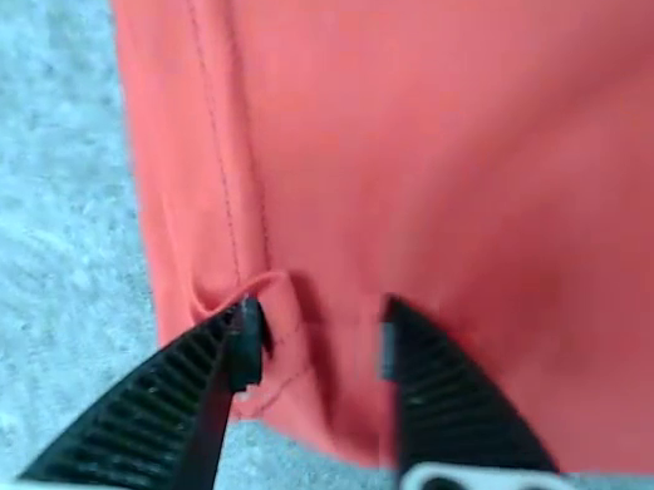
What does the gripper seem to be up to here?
It seems to be handling the cloth near a corner, perhaps to fold or move it.
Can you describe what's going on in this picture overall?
A piece of red fabric with stitched hems lies on a mottled, pale blue-grey surface. Two black, ridged gripper fingers reach in from the bottom, and the cloth is bunched up at the tip of the left one.
Say which is more distant from the camera: the spot at <448, 459> or the red shirt at <436, 157>.
My answer is the red shirt at <436, 157>.
Pick the nearer of the spot at <118, 237> and the spot at <409, 417>.
The spot at <409, 417> is nearer.
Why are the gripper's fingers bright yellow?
They aren't; they're black.
dist the spot at <118, 237> to the red shirt at <436, 157> (mm)?
About 75 mm apart.
If I drew a straight line from the spot at <385, 245> to the spot at <409, 417>, how long would it be (mm)?
Approximately 49 mm.
